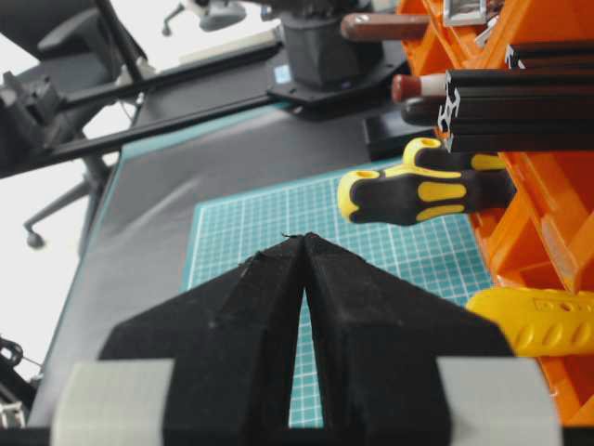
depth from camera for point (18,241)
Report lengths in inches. Point (18,241) sits about 77.8 in away.
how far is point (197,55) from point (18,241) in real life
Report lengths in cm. Around 123.3 cm.
